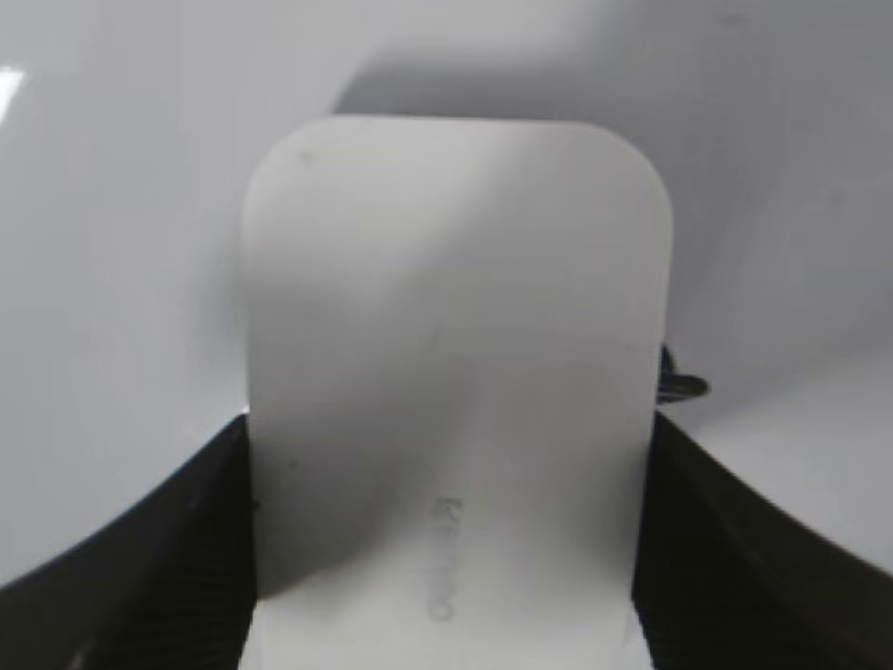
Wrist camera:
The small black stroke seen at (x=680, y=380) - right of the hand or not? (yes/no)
yes
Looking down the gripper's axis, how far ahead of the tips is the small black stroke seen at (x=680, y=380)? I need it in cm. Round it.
3
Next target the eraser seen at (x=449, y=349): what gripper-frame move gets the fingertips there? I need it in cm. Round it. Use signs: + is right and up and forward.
[+0, +3, -2]
